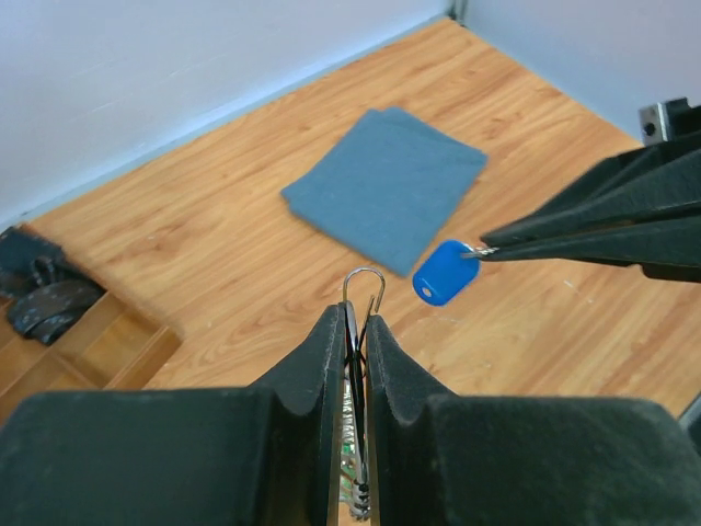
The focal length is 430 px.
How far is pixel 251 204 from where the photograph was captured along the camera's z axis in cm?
60.4

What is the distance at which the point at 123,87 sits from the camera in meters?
0.579

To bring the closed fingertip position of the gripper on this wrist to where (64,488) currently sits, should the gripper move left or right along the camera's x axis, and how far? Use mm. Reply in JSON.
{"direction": "left", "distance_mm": 20}

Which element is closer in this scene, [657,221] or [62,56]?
[657,221]

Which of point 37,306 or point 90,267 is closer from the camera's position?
point 37,306

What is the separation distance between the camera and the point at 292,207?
1.908 ft

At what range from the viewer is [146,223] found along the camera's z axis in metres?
0.589

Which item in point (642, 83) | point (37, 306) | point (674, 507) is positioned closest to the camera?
point (674, 507)

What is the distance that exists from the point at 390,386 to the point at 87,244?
616 mm

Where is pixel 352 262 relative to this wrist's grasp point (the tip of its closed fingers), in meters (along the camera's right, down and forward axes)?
(-0.006, -0.024, 0.407)

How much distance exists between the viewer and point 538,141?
665mm

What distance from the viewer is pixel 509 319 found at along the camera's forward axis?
516 millimetres

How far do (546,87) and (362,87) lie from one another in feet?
1.042

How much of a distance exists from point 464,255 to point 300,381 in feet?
0.400

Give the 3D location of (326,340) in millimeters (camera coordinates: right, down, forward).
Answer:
(-8, 19, 109)

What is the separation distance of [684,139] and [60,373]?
0.578 m

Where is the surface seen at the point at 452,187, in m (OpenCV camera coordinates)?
(0.133, -0.110, 0.594)

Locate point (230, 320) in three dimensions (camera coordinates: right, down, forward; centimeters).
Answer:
(-15.3, 6.5, 51.6)

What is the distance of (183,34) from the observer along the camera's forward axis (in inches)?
22.86

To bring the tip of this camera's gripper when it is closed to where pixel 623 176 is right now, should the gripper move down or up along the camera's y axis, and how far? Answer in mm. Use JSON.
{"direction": "up", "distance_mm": 55}

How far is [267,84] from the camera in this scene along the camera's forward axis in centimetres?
72.2

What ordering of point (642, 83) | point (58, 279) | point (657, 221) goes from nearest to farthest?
point (657, 221) → point (58, 279) → point (642, 83)

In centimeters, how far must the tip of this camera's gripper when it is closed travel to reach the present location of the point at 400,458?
10.9

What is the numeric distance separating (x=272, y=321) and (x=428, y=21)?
2.243ft

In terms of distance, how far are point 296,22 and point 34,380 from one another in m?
0.612

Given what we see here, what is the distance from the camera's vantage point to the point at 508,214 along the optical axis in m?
0.595

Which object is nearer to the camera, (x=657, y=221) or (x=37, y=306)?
(x=657, y=221)
